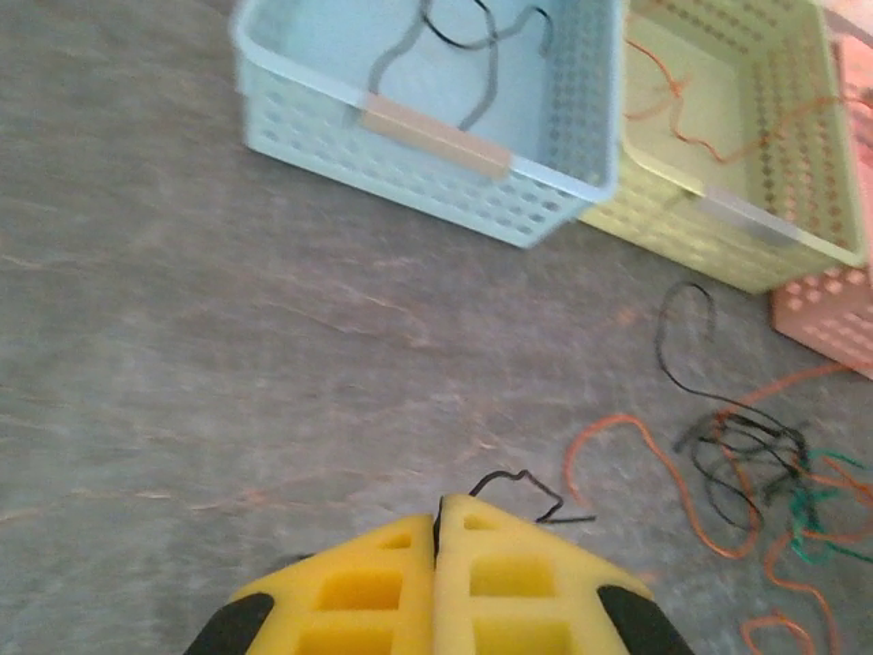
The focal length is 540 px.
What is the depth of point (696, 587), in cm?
32.5
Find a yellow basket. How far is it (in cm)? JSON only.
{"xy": [765, 219], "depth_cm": 33.8}
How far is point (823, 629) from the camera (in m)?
0.349
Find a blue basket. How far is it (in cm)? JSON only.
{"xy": [510, 178], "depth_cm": 29.0}
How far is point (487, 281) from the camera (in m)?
0.347
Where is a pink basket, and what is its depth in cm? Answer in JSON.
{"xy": [820, 310], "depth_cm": 39.3}
